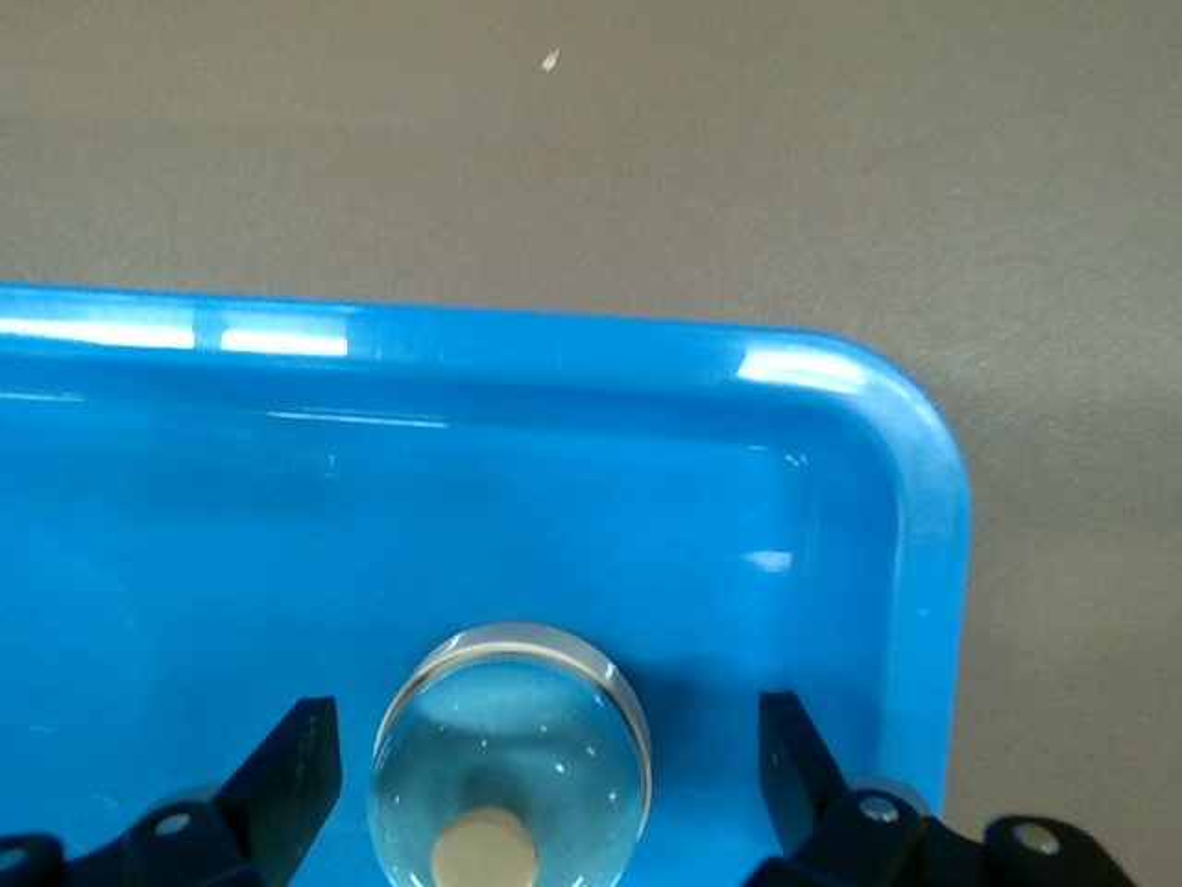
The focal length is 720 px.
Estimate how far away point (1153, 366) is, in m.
0.163
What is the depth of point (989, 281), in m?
0.163
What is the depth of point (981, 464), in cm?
16.6
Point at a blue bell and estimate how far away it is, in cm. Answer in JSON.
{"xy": [512, 758], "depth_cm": 14.0}
